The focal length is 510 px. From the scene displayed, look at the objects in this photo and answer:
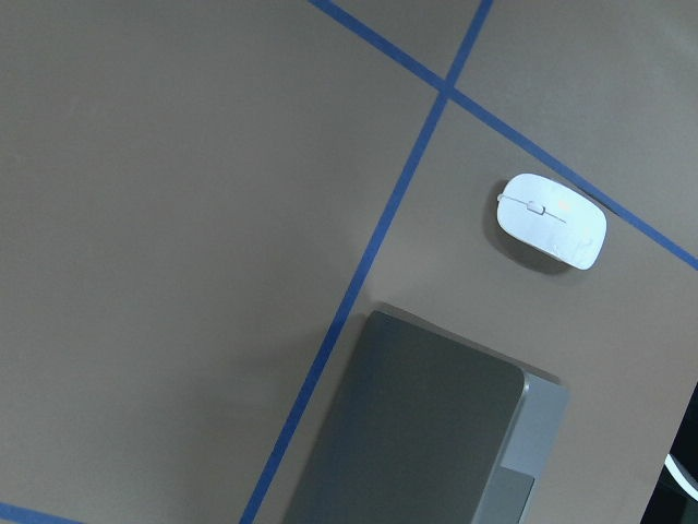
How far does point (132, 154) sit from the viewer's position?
0.331 m

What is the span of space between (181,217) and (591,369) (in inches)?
15.66

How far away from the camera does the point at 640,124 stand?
48.2 cm

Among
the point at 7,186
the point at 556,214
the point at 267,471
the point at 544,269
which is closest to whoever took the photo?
the point at 7,186

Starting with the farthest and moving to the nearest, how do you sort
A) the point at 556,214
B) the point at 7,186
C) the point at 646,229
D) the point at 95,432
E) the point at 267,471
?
the point at 646,229 → the point at 556,214 → the point at 267,471 → the point at 95,432 → the point at 7,186

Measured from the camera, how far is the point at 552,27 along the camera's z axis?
437 mm

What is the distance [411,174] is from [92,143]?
229 mm

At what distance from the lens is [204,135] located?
0.346m

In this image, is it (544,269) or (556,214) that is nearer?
(556,214)

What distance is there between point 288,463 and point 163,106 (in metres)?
0.272

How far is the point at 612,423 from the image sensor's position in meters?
0.502

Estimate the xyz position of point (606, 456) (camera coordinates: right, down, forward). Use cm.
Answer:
(25.7, 19.2, 50.3)

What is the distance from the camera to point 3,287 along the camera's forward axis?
31.2 centimetres

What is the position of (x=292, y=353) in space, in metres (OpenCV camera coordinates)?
(-0.042, 0.067, 0.381)

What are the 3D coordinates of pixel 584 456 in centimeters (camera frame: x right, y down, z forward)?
(22.9, 18.8, 49.2)

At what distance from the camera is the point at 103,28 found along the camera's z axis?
1.045 feet

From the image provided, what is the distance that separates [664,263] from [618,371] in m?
0.119

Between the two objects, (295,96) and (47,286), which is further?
(295,96)

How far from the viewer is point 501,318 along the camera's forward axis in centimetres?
44.5

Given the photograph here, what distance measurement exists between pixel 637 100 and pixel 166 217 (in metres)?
0.437

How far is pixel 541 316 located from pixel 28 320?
403 mm

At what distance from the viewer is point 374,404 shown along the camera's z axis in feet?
1.081
